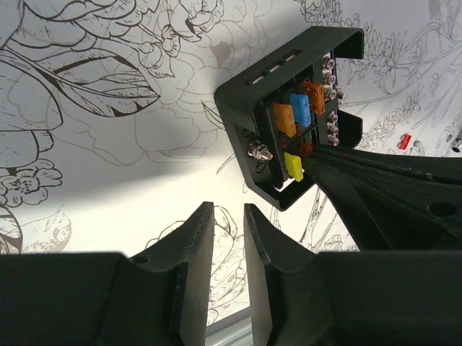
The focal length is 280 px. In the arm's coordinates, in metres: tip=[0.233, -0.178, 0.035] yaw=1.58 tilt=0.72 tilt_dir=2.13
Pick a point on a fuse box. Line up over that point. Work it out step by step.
Fuse box: pixel (289, 115)
Going straight down, the gripper lands at: (189, 182)
Error right in the picture ≈ 0.045 m
Error up in the picture ≈ 0.042 m
Picture right, in the arm's axes = (cos(yaw), sin(yaw)) = (cos(1.58), sin(1.58)) = (-0.009, 1.000)
Picture up, in the arm's axes = (-sin(yaw), cos(yaw)) = (-1.000, -0.009)
Move = error right × picture right + error up × picture up = 0.045 × (-0.009, 1.000) + 0.042 × (-1.000, -0.009) = (-0.042, 0.045) m
Goal = tip + move = (0.233, -0.178) + (-0.042, 0.045) = (0.191, -0.133) m
Length of the move = √((-0.042)² + 0.045²) = 0.062 m
Lined up before moving (within 0.02 m)? 0.062 ≥ 0.02, so no
